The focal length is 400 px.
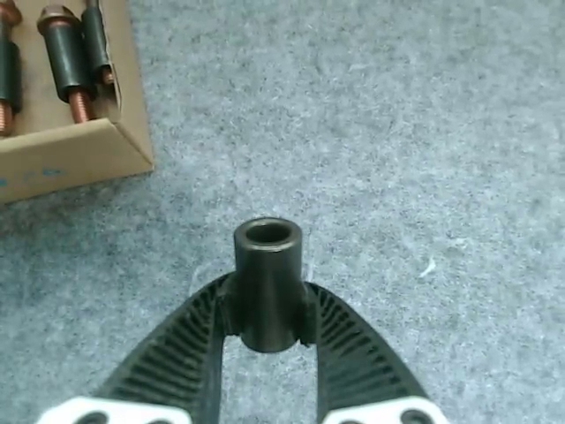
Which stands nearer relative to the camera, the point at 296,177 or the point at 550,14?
the point at 296,177

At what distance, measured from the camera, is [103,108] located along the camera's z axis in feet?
0.680

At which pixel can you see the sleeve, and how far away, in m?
[267,275], 0.108 m

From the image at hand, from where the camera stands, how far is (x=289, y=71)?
0.705 ft

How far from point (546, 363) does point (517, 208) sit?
0.075 m

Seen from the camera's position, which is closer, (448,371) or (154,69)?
(448,371)

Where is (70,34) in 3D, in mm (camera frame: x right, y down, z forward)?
(-110, -87, 197)

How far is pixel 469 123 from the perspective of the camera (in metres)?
0.212

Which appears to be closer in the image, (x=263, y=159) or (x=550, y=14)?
(x=263, y=159)

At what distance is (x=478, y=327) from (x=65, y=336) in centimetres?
19.3

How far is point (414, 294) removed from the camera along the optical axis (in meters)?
0.192

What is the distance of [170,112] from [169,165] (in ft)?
0.095

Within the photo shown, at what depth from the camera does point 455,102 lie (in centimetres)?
21.4

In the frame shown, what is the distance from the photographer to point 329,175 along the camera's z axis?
0.667ft

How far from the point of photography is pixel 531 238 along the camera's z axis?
0.655 feet

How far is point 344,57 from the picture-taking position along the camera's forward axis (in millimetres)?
218

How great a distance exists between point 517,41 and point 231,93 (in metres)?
0.162

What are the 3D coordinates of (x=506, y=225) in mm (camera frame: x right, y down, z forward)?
(107, 7, 201)
